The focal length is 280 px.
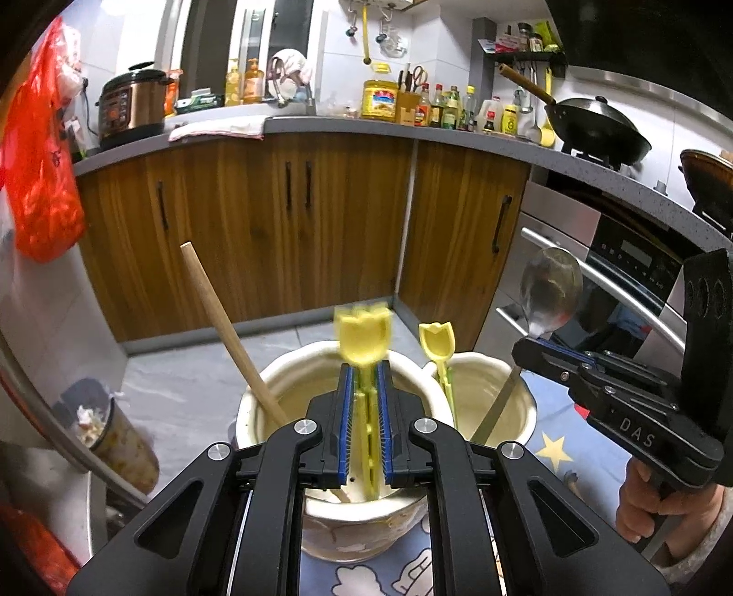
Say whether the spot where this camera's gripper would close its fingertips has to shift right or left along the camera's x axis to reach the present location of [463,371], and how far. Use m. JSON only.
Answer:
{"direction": "right", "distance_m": 0.066}

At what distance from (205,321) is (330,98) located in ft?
3.674

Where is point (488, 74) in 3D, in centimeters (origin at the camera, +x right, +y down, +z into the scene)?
(60.5, -114.3, 96.7)

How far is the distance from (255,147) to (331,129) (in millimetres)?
231

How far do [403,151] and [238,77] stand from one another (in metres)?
0.904

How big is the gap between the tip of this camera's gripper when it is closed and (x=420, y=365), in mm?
948

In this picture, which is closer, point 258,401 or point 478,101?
point 258,401

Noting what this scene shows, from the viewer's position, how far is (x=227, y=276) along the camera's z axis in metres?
0.879

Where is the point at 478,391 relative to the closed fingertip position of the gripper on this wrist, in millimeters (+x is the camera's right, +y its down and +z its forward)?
(80, 29, 54)

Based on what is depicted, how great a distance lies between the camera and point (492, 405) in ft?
0.580

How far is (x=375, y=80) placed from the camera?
1005 millimetres

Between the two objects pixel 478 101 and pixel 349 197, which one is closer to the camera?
pixel 349 197

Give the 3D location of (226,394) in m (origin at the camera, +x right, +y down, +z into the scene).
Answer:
(-0.475, 0.309, 0.834)

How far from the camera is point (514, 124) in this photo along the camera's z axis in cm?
96.1

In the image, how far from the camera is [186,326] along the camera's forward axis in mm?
909

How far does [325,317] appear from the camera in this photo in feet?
3.804

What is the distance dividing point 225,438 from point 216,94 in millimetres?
1446

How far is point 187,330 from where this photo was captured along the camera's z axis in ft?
3.016

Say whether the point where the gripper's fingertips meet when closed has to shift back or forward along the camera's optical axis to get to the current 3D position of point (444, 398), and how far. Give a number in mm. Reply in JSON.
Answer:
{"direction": "back", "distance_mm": 20}

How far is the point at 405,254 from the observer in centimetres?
109.7

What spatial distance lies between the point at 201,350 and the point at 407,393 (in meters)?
1.109

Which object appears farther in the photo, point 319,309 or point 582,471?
point 319,309

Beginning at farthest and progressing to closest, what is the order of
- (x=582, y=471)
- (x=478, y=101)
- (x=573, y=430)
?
(x=478, y=101) > (x=573, y=430) > (x=582, y=471)

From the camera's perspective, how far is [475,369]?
18.1cm

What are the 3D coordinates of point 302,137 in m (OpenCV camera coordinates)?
(-0.195, -0.495, 0.728)

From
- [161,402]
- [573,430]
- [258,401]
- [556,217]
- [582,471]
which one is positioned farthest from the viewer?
[161,402]

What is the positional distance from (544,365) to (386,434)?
0.111m
